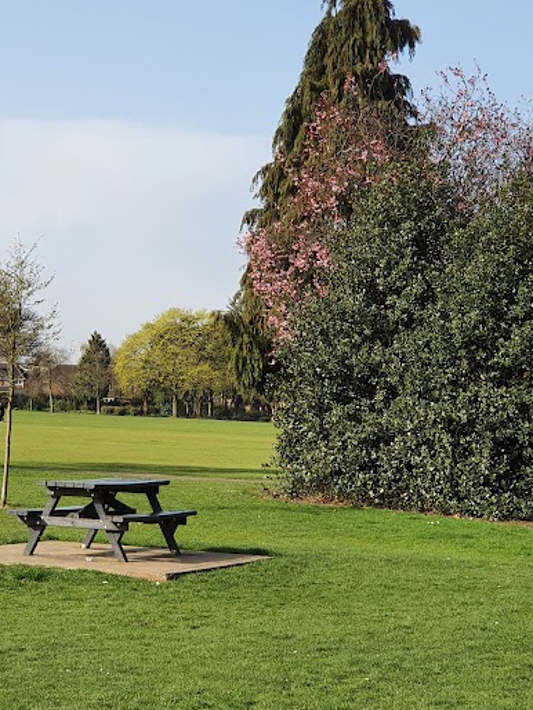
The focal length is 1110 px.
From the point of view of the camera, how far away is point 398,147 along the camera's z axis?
29.3m

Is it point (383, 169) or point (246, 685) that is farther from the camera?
point (383, 169)

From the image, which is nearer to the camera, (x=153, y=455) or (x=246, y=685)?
(x=246, y=685)

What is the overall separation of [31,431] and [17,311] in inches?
1712

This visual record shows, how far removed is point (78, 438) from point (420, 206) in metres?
38.3

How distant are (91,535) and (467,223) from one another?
13.0 meters

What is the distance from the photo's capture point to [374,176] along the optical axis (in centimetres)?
2482

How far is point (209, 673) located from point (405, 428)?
1456 centimetres

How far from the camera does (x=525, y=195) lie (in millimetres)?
22127

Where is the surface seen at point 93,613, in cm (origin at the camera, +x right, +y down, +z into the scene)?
(-151, 226, 963)

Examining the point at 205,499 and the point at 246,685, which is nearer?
the point at 246,685

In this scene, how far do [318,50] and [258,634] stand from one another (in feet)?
89.3

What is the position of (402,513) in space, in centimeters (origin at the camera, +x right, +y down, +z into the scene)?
(264, 307, 2153)

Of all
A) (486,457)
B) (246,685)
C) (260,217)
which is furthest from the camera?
(260,217)

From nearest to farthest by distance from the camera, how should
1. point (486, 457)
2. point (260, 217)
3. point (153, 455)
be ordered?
point (486, 457), point (260, 217), point (153, 455)

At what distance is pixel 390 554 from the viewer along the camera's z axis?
14969 millimetres

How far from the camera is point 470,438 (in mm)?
21138

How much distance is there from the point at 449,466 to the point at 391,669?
13.8 meters

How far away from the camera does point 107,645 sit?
834cm

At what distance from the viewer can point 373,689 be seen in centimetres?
719

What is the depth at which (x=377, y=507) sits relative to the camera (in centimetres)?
2265

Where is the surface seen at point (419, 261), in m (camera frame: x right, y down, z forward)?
(3.15, -1.92, 22.96)

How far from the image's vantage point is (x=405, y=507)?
2233 cm
